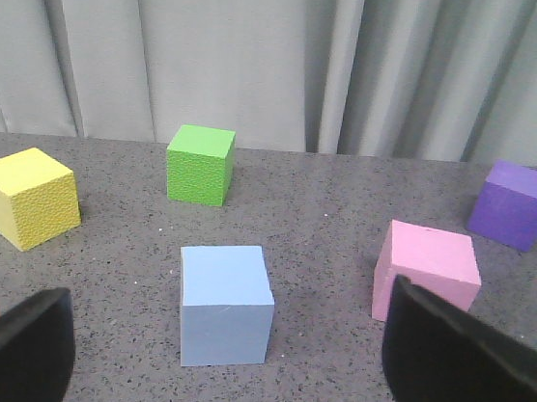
### Which of the yellow cube near 27,190 and the blue block near 226,296 is the camera farther from?
It's the yellow cube.

### How wide do my fingers need to spread to hold the blue block near 226,296? No need to be exact.
It measures about 6 centimetres.

